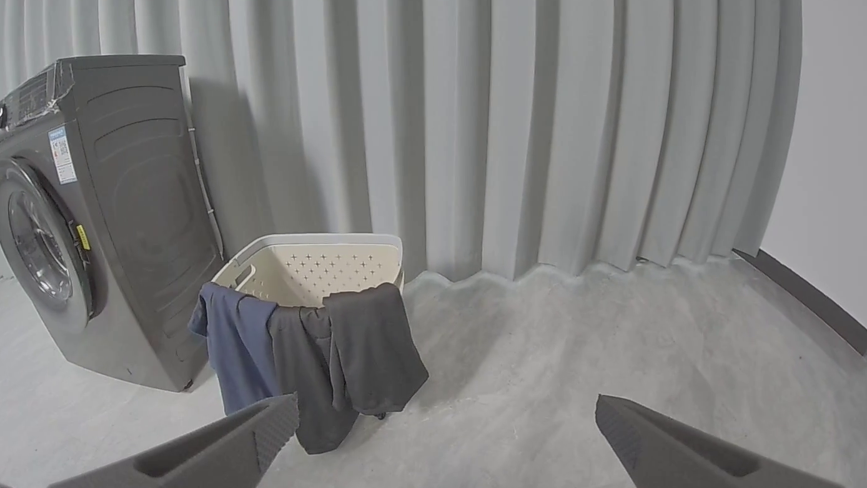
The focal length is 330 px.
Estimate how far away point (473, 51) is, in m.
0.854
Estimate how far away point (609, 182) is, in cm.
108.5
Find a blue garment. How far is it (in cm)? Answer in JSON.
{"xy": [232, 317], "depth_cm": 53.7}
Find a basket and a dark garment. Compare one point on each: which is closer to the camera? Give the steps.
Basket: at (285, 267), depth ~ 79.0 cm
Dark garment: at (385, 371), depth ~ 54.9 cm
Comparison: 54.9 < 79.0
Answer: dark garment
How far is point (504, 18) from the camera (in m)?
0.835
